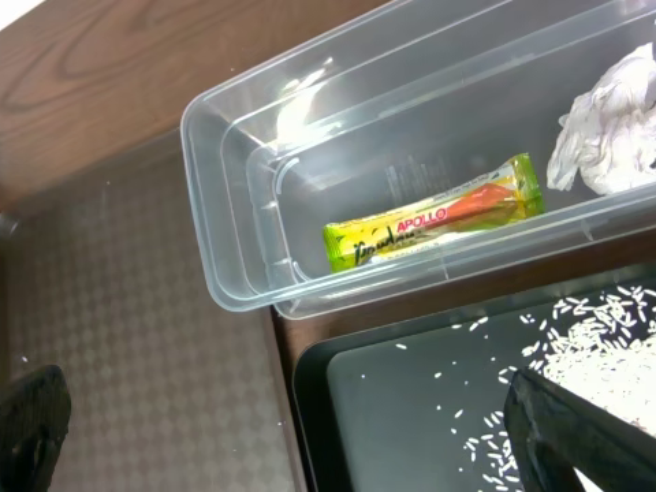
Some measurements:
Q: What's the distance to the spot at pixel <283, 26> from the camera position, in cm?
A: 37.0 cm.
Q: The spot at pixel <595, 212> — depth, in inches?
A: 8.5 in.
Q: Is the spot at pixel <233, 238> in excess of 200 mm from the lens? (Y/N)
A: Y.
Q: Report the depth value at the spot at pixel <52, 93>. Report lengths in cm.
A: 44.5 cm.
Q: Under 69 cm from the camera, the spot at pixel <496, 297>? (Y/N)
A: Y.
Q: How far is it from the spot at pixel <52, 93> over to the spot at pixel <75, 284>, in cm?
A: 21.6 cm.
